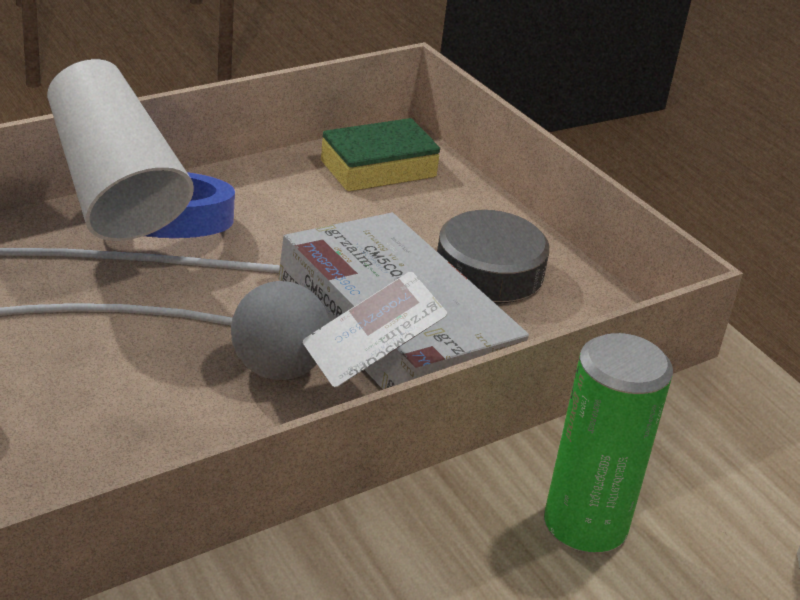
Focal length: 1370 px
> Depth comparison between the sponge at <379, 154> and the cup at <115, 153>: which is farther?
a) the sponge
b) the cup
a) the sponge
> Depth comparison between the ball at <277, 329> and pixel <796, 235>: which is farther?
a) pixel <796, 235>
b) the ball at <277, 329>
a) pixel <796, 235>
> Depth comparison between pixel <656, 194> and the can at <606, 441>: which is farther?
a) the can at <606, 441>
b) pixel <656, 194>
b) pixel <656, 194>
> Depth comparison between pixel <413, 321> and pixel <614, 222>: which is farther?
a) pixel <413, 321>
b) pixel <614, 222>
b) pixel <614, 222>
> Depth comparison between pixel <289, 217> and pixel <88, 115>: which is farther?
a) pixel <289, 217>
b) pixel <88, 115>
a) pixel <289, 217>
